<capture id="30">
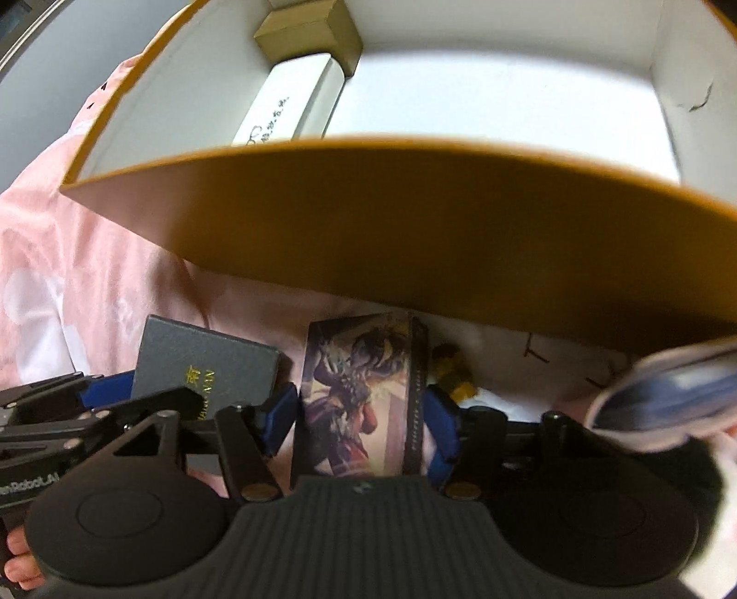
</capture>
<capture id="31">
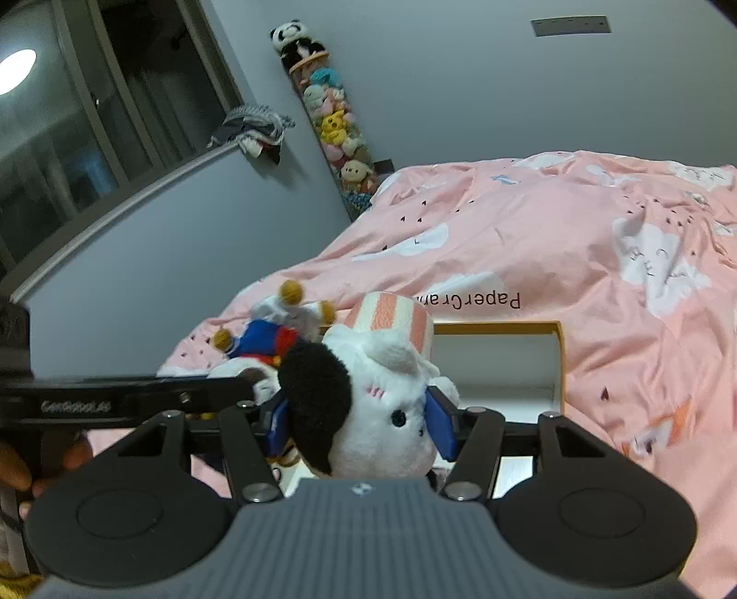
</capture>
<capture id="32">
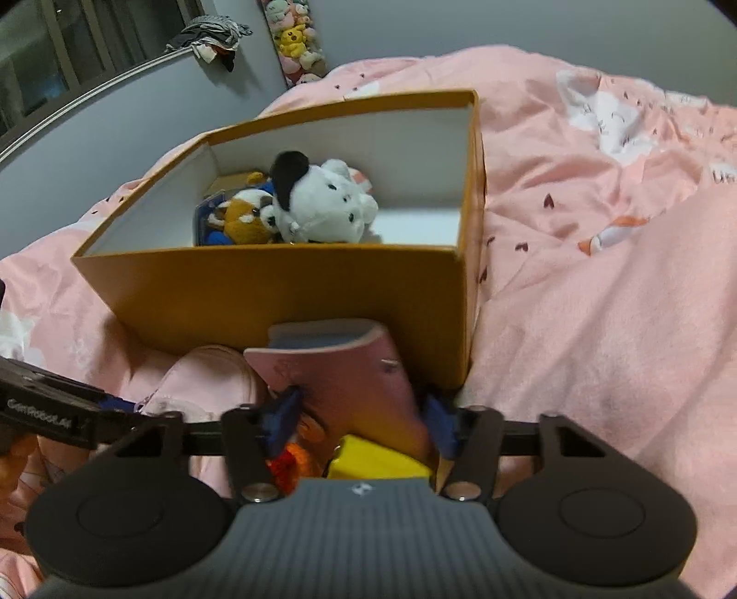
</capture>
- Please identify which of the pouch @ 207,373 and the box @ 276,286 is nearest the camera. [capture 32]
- the box
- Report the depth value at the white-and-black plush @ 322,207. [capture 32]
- 24.5 cm
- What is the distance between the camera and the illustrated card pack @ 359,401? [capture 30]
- 12.9 cm
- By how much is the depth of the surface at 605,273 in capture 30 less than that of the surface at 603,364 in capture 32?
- 3.5 cm
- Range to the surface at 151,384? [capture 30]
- 14.9 cm
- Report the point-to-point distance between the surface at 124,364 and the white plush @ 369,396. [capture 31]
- 143.3 cm
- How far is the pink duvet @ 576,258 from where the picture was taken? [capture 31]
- 40.6 cm
